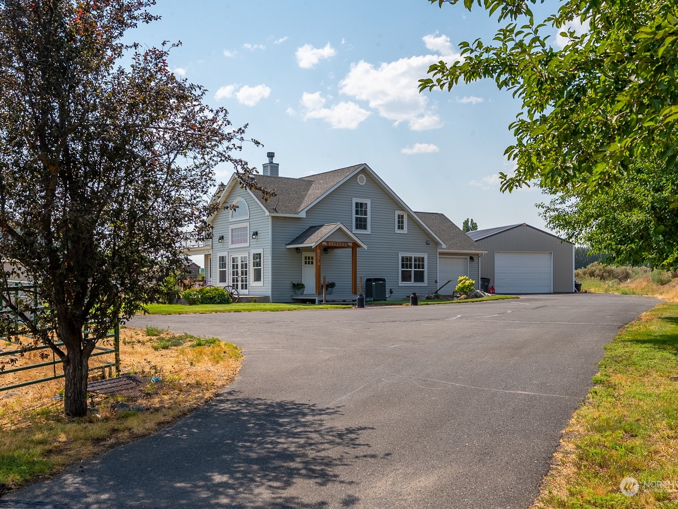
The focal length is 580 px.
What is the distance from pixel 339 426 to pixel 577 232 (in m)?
12.0

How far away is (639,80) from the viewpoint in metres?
5.16

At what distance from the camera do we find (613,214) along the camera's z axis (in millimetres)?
13957

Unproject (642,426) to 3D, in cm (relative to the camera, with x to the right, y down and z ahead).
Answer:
(333, 189, 645)

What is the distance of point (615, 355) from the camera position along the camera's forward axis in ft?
37.0

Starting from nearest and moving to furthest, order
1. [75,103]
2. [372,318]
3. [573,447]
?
1. [573,447]
2. [75,103]
3. [372,318]

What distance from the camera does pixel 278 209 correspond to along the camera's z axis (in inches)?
1127

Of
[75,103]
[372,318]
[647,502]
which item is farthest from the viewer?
[372,318]

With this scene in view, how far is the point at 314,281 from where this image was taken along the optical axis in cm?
2969

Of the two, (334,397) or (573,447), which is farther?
(334,397)

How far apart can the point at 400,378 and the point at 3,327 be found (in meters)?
5.63

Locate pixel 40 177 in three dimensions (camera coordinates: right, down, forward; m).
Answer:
(-3.52, -0.91, 6.86)

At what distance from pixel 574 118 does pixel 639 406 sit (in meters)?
3.71

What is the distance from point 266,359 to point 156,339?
12.3 ft

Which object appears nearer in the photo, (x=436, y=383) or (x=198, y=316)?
(x=436, y=383)

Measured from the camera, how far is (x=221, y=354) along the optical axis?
11701mm

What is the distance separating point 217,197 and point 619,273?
52038 mm

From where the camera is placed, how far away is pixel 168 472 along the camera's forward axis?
5.30m

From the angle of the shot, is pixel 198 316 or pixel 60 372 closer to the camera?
pixel 60 372

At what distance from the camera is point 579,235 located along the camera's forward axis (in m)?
16.1

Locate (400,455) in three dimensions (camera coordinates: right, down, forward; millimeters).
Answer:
(596, 1950, 5683)

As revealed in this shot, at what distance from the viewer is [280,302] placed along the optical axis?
93.4ft

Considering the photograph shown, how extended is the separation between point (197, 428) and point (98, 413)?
5.12 ft
